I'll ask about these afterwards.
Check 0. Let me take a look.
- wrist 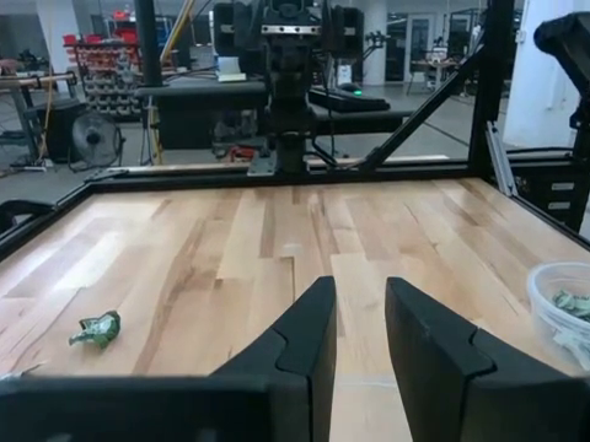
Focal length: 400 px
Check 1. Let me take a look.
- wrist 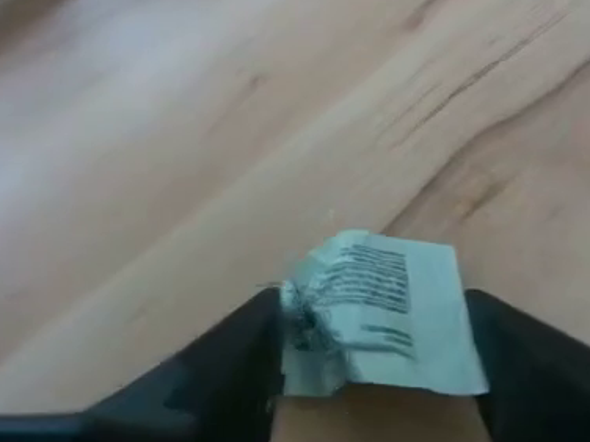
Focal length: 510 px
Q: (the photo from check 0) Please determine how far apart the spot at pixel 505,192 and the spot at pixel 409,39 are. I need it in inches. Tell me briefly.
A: Roughly 143.7 inches.
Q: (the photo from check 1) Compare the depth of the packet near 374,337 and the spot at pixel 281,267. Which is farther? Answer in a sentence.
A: The spot at pixel 281,267 is deeper.
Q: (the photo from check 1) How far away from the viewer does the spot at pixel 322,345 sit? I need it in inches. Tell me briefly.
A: 4.1 inches.
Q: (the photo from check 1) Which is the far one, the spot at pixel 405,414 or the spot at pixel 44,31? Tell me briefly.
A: Looks like the spot at pixel 44,31.
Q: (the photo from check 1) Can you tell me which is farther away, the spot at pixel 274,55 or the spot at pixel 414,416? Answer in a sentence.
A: The spot at pixel 274,55 is more distant.
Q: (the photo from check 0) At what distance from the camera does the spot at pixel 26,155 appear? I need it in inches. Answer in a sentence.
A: The spot at pixel 26,155 sits about 142.7 inches away.
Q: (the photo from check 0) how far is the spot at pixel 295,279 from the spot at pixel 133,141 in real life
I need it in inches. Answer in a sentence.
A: I get 143.3 inches.
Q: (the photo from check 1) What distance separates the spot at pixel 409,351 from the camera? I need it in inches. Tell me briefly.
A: About 3.8 inches.
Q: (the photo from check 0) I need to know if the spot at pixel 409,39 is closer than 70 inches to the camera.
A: No
